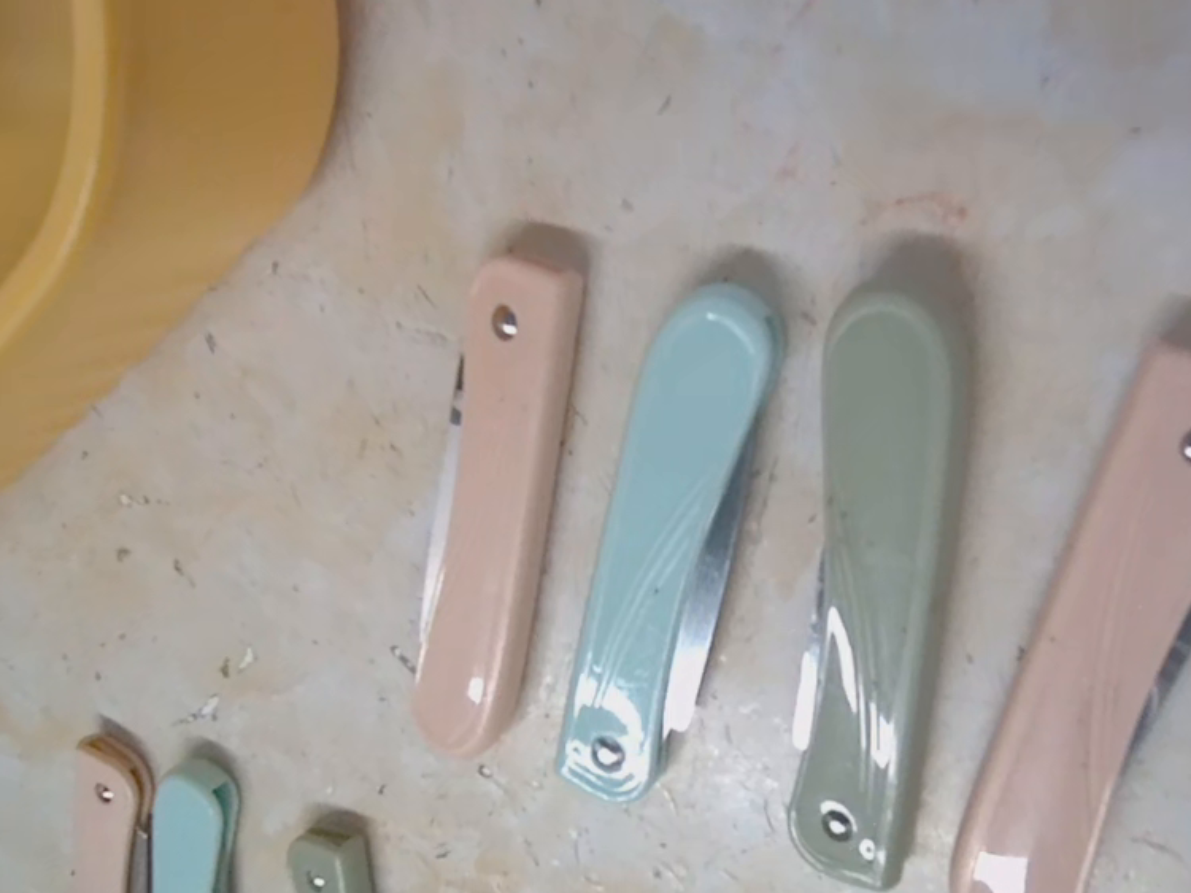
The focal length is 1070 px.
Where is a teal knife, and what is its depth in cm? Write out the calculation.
Position in the image: (674, 517)
Endpoints: (609, 798), (728, 283)
Apparent size = sqrt((728 - 609)^2 + (798 - 283)^2) = 529 px
Real size ≈ 9.7 cm
Depth = focal length * real size / apparent size = 1070 * 9.7 / 529 = 19.6 cm
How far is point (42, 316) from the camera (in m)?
0.170
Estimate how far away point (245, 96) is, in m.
0.177
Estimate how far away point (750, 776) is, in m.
0.212
